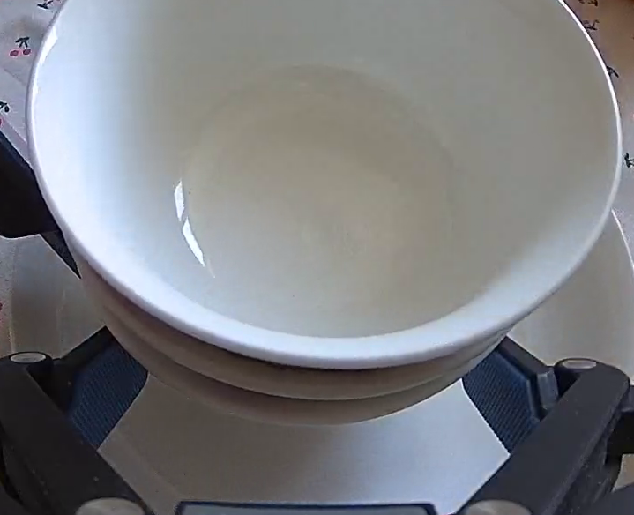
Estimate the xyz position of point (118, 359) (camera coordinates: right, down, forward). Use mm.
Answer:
(-36, 19, 115)

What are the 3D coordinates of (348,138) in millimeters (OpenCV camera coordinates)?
(7, -26, 143)

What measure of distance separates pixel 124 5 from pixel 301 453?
0.441ft

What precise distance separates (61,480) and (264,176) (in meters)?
0.087

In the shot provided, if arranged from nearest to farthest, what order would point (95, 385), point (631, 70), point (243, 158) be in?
point (95, 385) < point (243, 158) < point (631, 70)

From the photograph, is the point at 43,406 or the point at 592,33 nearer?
the point at 43,406

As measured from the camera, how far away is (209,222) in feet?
0.441

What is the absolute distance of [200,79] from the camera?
138mm

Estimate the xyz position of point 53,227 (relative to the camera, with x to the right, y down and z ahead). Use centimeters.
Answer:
(-6.0, -0.6, 14.3)

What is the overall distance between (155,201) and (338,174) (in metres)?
0.039

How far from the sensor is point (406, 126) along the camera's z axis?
14.2cm

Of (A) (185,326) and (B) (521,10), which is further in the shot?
(B) (521,10)

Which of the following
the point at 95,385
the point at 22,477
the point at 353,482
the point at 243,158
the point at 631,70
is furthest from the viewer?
the point at 631,70

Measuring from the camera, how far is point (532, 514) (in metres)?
0.061

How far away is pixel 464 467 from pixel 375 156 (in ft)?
0.349

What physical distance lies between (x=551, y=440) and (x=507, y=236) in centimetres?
4.9

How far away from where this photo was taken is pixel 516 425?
10.5 centimetres

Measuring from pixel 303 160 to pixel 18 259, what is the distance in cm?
13.2

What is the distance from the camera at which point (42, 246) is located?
0.732ft

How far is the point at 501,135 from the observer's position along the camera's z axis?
0.415 feet

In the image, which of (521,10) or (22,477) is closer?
(22,477)

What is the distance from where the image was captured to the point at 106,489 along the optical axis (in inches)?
2.53

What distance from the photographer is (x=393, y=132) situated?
0.467ft
